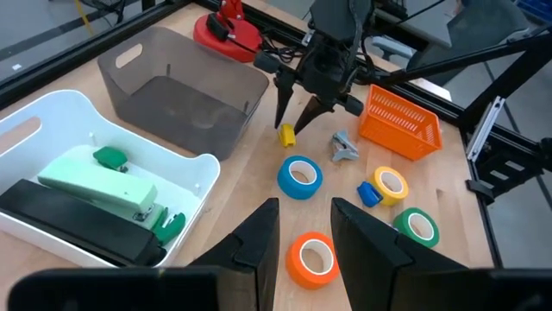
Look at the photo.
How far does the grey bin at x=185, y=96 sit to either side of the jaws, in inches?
left 6.4 in
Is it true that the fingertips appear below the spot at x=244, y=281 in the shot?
no
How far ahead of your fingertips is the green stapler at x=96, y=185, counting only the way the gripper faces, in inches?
roughly 5.7 in
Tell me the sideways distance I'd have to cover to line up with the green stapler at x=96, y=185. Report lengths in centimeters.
left 18.7 cm
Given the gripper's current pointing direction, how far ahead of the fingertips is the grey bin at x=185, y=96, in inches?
roughly 14.4 in
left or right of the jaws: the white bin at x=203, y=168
left
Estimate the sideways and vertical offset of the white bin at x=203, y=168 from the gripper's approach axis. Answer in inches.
left 3.7 in; down 2.4 in
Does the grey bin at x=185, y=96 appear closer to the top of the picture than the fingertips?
yes
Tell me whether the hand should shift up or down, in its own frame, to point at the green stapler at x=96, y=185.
down
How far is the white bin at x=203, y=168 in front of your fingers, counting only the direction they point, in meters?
roughly 0.193 m
